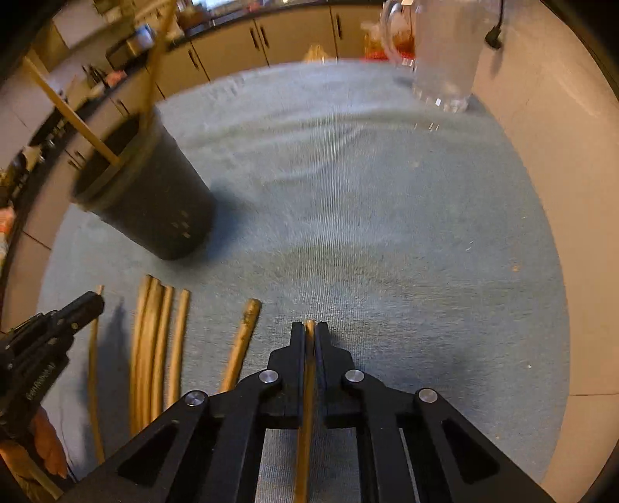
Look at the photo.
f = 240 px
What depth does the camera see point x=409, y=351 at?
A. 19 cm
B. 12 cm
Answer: B.
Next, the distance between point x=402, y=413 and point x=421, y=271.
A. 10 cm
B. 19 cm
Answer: A.
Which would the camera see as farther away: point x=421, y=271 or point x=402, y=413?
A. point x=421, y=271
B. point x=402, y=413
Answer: A.
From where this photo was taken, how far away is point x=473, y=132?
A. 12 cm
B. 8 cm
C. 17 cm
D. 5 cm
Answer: C.
